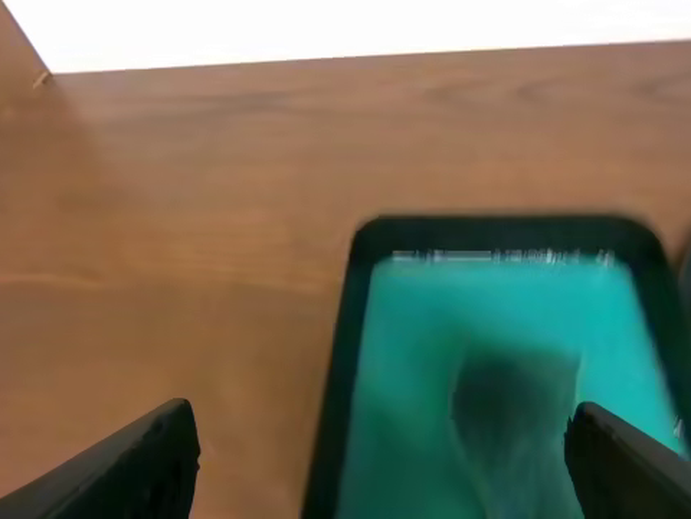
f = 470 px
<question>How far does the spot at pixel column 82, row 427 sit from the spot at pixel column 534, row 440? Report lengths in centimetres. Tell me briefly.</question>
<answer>25.7 centimetres or so.</answer>
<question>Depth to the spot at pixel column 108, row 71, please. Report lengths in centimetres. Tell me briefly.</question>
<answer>Its depth is about 63.2 centimetres.</answer>
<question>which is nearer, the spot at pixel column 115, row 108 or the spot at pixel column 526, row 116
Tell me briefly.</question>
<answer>Closer: the spot at pixel column 526, row 116</answer>
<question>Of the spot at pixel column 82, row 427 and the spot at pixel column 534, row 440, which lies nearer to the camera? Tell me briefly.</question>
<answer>The spot at pixel column 534, row 440, by the look of it.</answer>
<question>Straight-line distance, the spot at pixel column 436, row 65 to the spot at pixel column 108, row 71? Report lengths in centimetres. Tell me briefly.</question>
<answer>I get 42.8 centimetres.</answer>
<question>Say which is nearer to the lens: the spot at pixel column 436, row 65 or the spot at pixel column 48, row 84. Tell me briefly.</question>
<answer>Going with the spot at pixel column 436, row 65.</answer>
